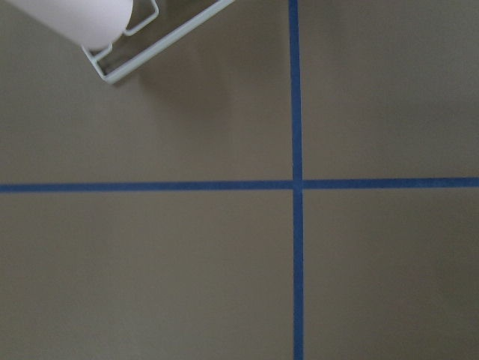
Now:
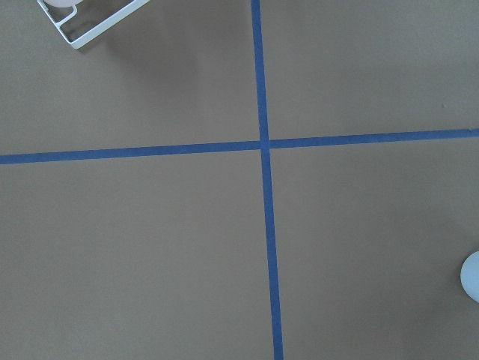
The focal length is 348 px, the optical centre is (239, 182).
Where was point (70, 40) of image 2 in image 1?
[105, 75]
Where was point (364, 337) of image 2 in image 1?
out of view
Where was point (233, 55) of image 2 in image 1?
[267, 89]
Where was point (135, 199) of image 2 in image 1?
[161, 236]
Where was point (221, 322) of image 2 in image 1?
out of view
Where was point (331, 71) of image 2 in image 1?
[373, 107]
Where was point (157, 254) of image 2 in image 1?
[180, 295]
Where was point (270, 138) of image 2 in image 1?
[304, 178]
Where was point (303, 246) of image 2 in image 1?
[336, 298]
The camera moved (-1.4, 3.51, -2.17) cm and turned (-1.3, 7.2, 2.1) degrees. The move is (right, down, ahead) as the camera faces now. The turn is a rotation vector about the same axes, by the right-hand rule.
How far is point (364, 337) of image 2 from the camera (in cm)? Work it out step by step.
Match in image 1: out of view, so can't triangulate
Depth ≈ 38.2 cm
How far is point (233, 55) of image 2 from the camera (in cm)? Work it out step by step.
Match in image 1: (267, 89)
Lens distortion: small
Corrected for the turn = (267, 89) rotated by (1.3, -7.2, -2.1) degrees = (220, 80)
Shift in y = 80 - 55 = 25 px
Pixels from centre = 80 - 182 = -102 px
Depth = (focal length × move down - pixels from centre × move ahead) / shift = (348 × 3.51 - (-102) × (-2.17)) / 25 = (1221.48 - 221.34) / 25 = 1000.14 / 25 = 40.0 cm
